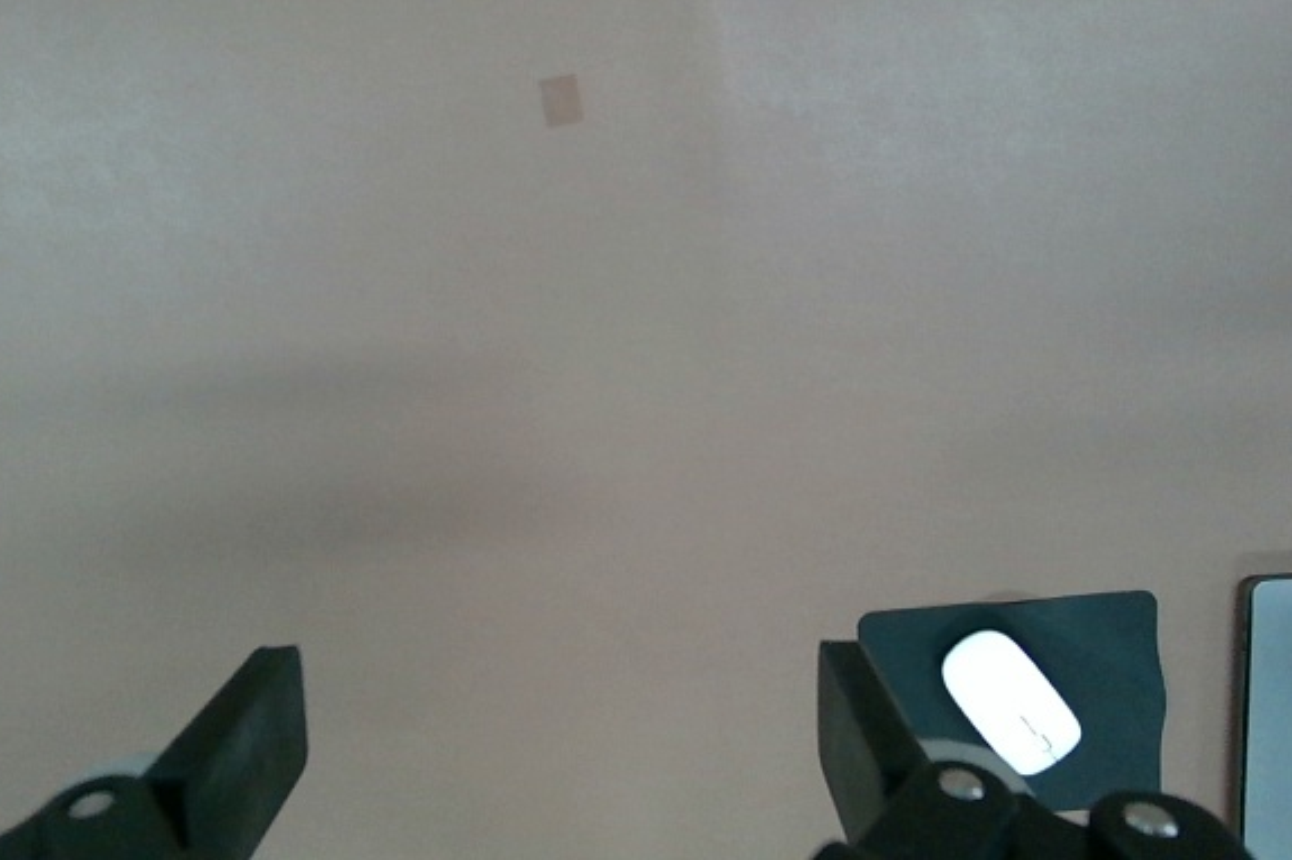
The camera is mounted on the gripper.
1. What's the biggest dimension of the mouse at column 1001, row 690? Answer in a sentence.
In the real world, the longest dimension of the mouse at column 1001, row 690 is about 10.8 cm.
2. How wide should I open the fingers to get around the mouse at column 1001, row 690? Answer in a sentence.
The real-world width of the mouse at column 1001, row 690 is close to 5.9 cm.
3. Distance from the phone at column 1284, row 625 to the mouse at column 1001, row 690? Answer in a sentence.
Taking depth into account, the mouse at column 1001, row 690 and the phone at column 1284, row 625 are 19.8 cm apart.
4. How much distance separates the camera from the mouse at column 1001, row 690? Answer in a sentence.
The scene depth at the mouse at column 1001, row 690 is 57.9 cm.
